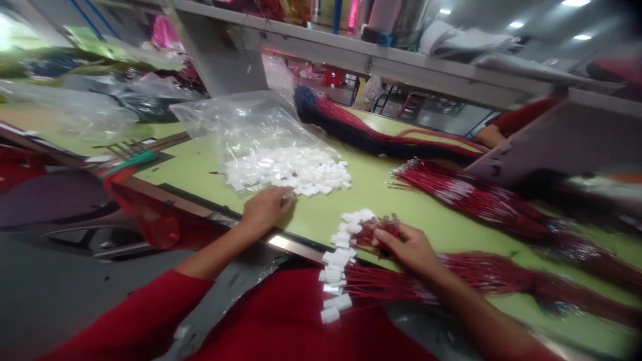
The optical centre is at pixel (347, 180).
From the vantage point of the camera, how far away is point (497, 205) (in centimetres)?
42.0

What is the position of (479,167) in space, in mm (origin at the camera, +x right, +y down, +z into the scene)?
(431, -56, 518)

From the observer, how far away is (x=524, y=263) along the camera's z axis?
1.236 ft

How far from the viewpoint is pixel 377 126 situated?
0.795 meters

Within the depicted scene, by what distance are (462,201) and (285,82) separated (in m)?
0.912

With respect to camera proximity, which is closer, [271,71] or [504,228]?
[504,228]

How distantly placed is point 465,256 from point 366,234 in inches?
8.38

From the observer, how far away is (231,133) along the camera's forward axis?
40.5cm

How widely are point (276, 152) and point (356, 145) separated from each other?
0.960 feet

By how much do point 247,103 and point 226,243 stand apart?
43.4 cm

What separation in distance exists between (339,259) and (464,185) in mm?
432

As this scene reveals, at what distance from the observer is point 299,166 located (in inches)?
17.13

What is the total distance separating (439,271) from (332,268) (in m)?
0.166

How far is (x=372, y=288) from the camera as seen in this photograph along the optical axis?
0.930 feet

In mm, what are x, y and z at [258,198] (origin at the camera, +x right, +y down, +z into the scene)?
(-173, 47, 310)

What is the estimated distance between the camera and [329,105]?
0.877m

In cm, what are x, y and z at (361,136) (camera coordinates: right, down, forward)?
(5.7, -23.5, 63.9)

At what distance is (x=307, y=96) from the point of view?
851 millimetres

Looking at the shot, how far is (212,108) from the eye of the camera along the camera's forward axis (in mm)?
356

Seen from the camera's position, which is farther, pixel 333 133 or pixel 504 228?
pixel 333 133
